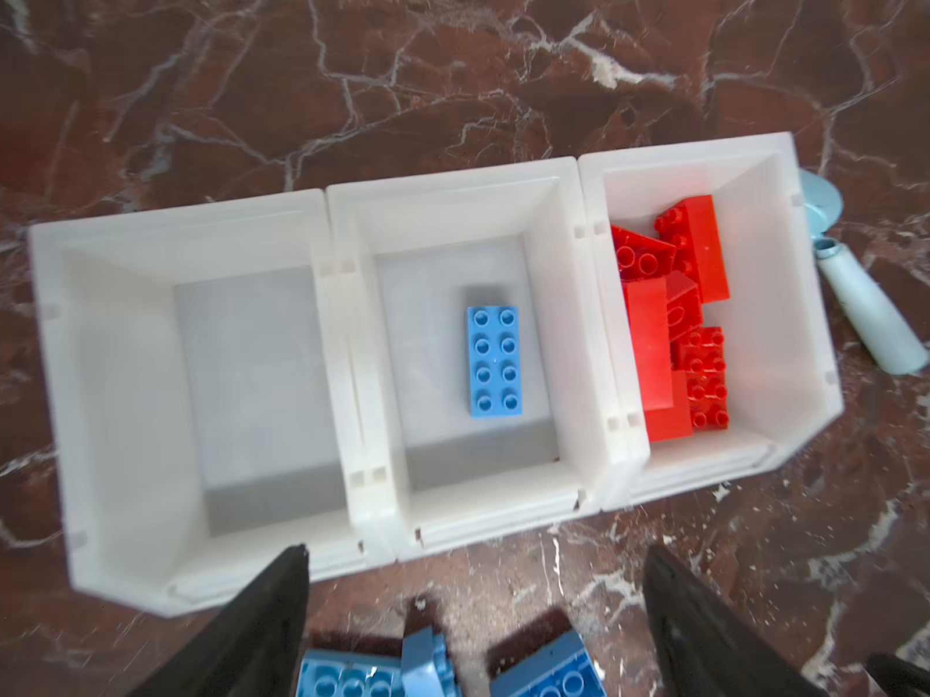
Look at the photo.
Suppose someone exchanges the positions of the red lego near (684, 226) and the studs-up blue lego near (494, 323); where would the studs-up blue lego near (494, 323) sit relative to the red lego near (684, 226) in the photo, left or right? right
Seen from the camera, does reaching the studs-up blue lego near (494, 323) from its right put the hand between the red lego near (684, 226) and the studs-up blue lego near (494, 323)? yes
